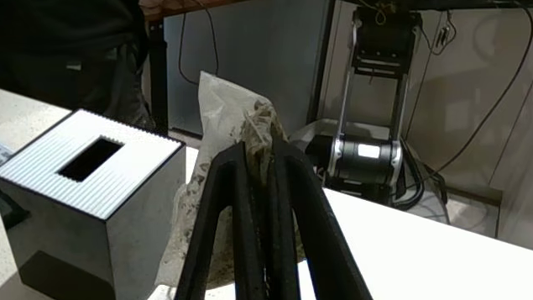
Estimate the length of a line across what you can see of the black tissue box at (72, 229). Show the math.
True size ≈ 19.7 cm
Endpoints: (51, 298), (108, 119)
Size in the image = √((108 - 51)² + (298 - 119)²) = 188 px
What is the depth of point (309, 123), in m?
1.840
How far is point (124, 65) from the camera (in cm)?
102.5
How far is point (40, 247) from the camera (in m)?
0.519
